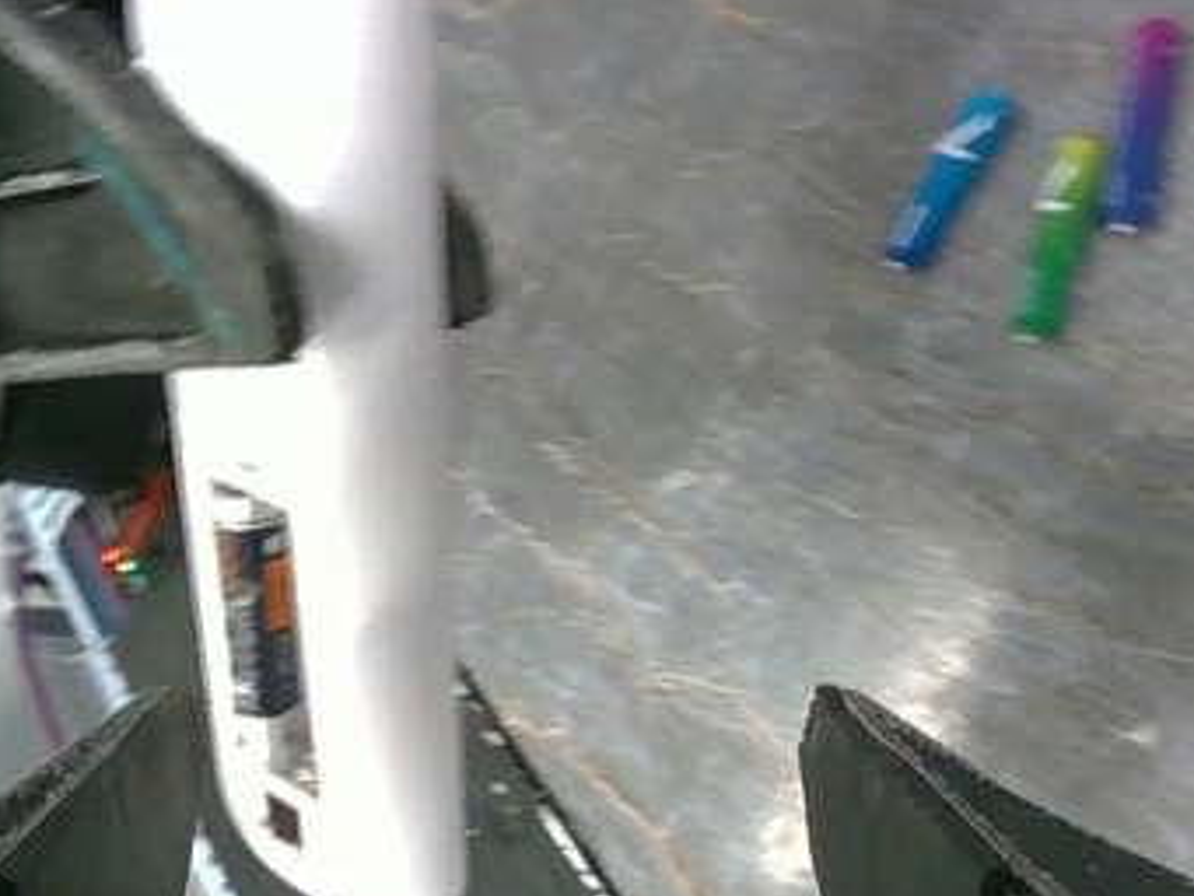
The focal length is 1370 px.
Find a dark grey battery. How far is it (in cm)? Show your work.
Pixel: (246, 526)
Opposite edges: (249, 499), (269, 718)
Apparent span = √((269 − 249)² + (718 − 499)²) = 220 px
Actual span ≈ 3.2 cm
Distance = focal length × actual span / apparent span = 1370 × 3.2 / 220 = 19.9 cm
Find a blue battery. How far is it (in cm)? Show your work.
Pixel: (968, 145)
Opposite edges: (895, 265), (996, 97)
Apparent span = √((996 − 895)² + (265 − 97)²) = 196 px
Actual span ≈ 4.1 cm
Distance = focal length × actual span / apparent span = 1370 × 4.1 / 196 = 28.7 cm
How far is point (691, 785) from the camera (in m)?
0.341
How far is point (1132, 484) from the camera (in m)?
0.282
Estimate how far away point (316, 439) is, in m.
0.168
